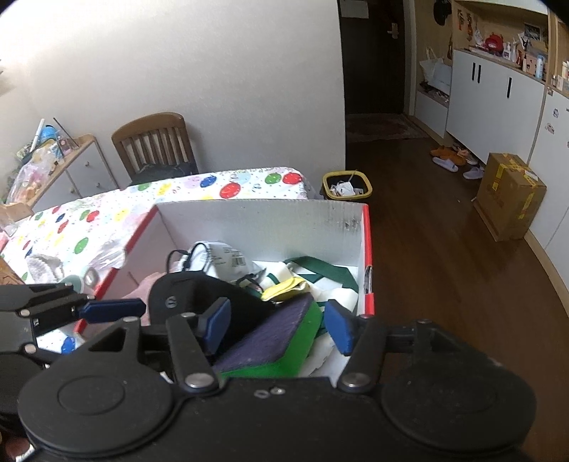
i need the depth for the point at column 427, row 239
51.0 inches.

In terms of depth, which comes first from the camera: the point at column 308, row 336 or the point at column 221, row 83?
The point at column 308, row 336.

Tell me the distance from the viewpoint to the point at column 237, row 343.
8.6 inches.

How much distance separates the camera from the point at column 405, row 105?
94.3 inches.

